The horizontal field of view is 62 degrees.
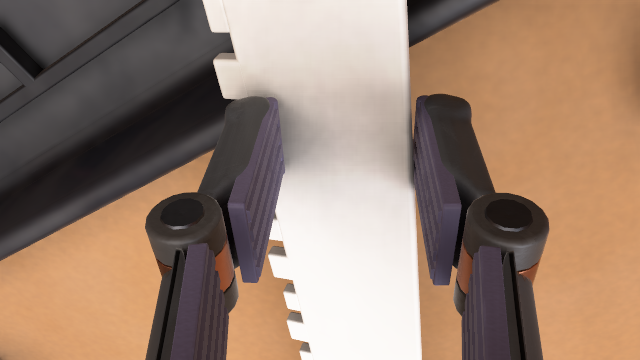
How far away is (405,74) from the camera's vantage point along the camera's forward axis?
0.411 feet

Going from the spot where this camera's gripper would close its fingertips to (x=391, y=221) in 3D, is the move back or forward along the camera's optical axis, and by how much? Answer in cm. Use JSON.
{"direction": "forward", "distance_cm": 1.9}

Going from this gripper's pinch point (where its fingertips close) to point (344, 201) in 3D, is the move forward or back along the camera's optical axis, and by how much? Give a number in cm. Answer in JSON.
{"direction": "forward", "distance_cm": 2.1}

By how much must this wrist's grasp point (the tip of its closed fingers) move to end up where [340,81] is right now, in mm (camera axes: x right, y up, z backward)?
(-2, 21, 4)

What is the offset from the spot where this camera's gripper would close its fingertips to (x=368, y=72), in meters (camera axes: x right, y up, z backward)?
(0.005, 0.022, 0.008)

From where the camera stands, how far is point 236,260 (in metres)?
0.125

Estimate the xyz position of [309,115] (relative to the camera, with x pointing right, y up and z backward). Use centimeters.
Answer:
(-0.3, 1.7, -14.1)

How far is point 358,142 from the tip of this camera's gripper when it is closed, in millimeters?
9

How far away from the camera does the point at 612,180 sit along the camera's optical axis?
0.744 feet

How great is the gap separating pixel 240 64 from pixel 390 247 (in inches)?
2.75

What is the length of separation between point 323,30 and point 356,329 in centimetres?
11.4

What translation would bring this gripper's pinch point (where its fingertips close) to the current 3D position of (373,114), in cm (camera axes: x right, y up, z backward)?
(0.7, 1.3, 0.2)

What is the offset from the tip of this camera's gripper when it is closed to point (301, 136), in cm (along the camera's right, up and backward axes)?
(-1.2, 0.8, -1.1)

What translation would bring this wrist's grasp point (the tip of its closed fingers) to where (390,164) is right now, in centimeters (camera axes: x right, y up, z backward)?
(1.2, 0.0, -0.7)

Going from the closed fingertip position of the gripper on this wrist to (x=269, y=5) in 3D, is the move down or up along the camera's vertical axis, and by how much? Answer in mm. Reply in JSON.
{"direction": "up", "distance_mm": 37}

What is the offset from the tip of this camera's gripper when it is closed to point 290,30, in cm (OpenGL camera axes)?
(-1.4, 3.2, 0.9)

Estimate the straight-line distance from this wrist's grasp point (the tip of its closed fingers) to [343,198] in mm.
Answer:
22

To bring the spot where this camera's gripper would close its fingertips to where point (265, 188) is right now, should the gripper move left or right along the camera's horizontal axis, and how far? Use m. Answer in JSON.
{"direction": "left", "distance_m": 0.019}

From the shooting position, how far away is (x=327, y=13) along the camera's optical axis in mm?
122

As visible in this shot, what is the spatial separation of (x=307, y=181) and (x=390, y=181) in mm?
25
